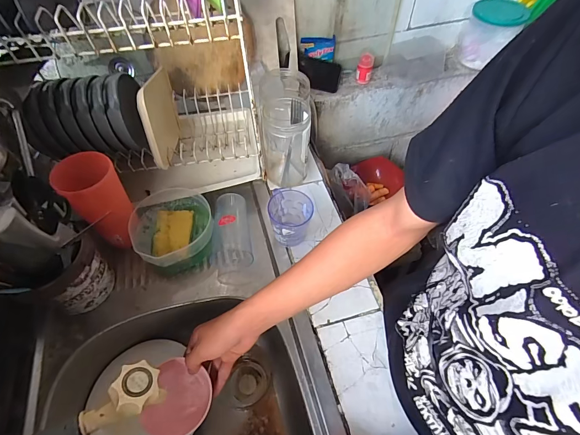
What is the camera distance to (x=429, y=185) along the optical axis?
30.6 cm

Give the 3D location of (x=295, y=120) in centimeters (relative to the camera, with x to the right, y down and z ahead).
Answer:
(1.1, -19.3, 65.2)

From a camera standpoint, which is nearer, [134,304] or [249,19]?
[134,304]

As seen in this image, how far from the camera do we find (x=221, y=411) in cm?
56.9

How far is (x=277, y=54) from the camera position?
0.85m

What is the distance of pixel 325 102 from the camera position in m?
0.91

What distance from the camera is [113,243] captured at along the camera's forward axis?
1.994 feet

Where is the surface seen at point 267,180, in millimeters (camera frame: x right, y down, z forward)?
(-48, -79, 704)

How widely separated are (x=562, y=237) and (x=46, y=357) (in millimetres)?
675

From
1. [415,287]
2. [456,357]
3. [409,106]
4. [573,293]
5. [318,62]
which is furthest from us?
[409,106]

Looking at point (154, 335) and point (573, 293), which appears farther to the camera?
point (154, 335)

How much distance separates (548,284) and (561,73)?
0.12 metres

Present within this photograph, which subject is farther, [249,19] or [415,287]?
[249,19]

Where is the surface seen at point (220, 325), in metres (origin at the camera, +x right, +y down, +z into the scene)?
(-0.092, 0.142, 0.431)

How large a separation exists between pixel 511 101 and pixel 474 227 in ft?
0.31

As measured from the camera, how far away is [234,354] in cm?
46.5

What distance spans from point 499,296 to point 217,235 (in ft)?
1.50

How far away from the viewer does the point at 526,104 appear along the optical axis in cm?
20.8

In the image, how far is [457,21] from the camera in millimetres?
951

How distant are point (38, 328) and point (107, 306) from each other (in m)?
0.12

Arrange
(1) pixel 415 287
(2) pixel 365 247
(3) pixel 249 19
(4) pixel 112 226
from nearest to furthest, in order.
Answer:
(2) pixel 365 247 → (1) pixel 415 287 → (4) pixel 112 226 → (3) pixel 249 19

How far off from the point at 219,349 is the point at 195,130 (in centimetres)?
52.2

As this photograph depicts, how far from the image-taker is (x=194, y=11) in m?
0.48
